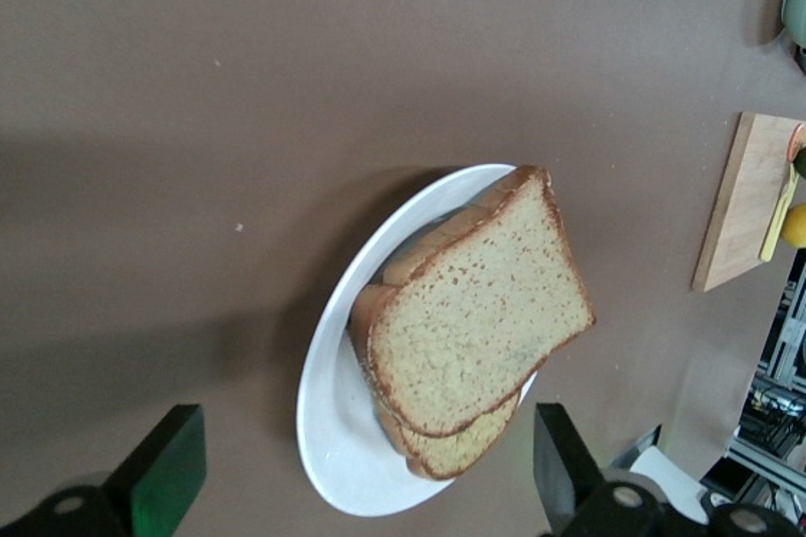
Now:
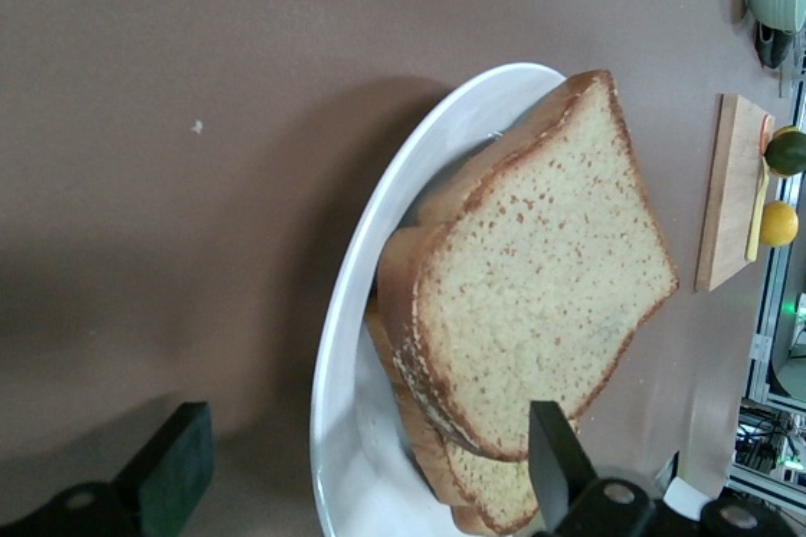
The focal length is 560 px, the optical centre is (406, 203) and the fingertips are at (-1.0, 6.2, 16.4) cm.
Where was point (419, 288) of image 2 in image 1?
[373, 329]
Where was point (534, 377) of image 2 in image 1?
[457, 386]
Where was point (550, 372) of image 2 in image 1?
[470, 382]
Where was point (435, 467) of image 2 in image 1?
[392, 431]
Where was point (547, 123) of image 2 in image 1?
[486, 212]
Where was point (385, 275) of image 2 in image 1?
[355, 315]
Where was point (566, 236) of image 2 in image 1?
[493, 291]
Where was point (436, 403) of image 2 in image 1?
[382, 398]
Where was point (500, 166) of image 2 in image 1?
[441, 247]
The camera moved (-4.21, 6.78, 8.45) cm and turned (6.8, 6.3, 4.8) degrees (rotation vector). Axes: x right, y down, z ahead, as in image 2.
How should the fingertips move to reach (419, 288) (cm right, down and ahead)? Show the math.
Same point in image 1: (373, 329)
Lens distortion: small
Without the rotation = (373, 329) rotated by (-6.8, -6.3, -4.8) degrees = (322, 408)
Disparity in y = 408 - 288 = 120 px
Pixels from centre = 408 - 203 = 205 px
Depth = (focal length * move down - pixels from centre * move ahead) / disparity = (560 * 6.78 - 205 * 8.45) / 120 = (3796.8 - 1732.25) / 120 = 2064.55 / 120 = 17.2 cm
Right of the camera = (x - centre x) * depth / focal length = (419 - 406) * 17.2 / 560 = 0.4 cm
Down from the camera = (y - centre y) * depth / focal length = (288 - 203) * 17.2 / 560 = 2.6 cm
Offset = (right, down, depth) - fingertips = (0.4, 2.6, 17.2) - (-1.0, 6.2, 16.4) = (1.4, -3.6, 0.8) cm
Between the fingers? no
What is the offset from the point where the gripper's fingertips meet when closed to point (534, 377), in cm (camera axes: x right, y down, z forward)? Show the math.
Same point in image 1: (457, 386)
Lens distortion: small
Without the rotation = (457, 386) rotated by (-6.8, -6.3, -4.8) degrees = (415, 459)
Disparity in x = 415 - 534 = -119 px
Pixels from centre = 415 - 406 = 9 px
Depth = (focal length * move right - pixels from centre * move ahead) / disparity = (560 * (-4.21) - 9 * 8.45) / (-119) = (-2357.6 - 76.05) / (-119) = -2433.65 / (-119) = 20.5 cm
Right of the camera = (x - centre x) * depth / focal length = (534 - 406) * 20.5 / 560 = 4.7 cm
Down from the camera = (y - centre y) * depth / focal length = (377 - 203) * 20.5 / 560 = 6.4 cm
Offset = (right, down, depth) - fingertips = (4.7, 6.4, 20.5) - (-1.0, 6.2, 16.4) = (5.7, 0.2, 4.1) cm
Between the fingers? no
